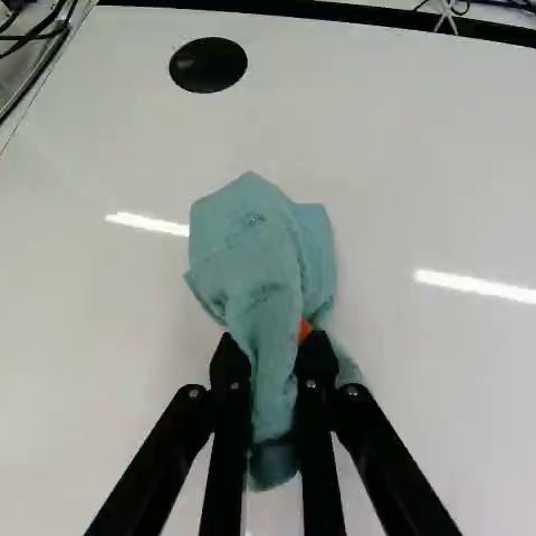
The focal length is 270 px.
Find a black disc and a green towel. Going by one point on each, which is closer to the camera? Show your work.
Black disc: at (209, 64), depth ≈ 28.8 cm
Green towel: at (261, 248), depth ≈ 14.4 cm
Compare the depths: 14.4 < 28.8
Answer: green towel
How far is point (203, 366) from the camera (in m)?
0.192
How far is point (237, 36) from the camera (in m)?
0.300
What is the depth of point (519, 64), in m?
0.277
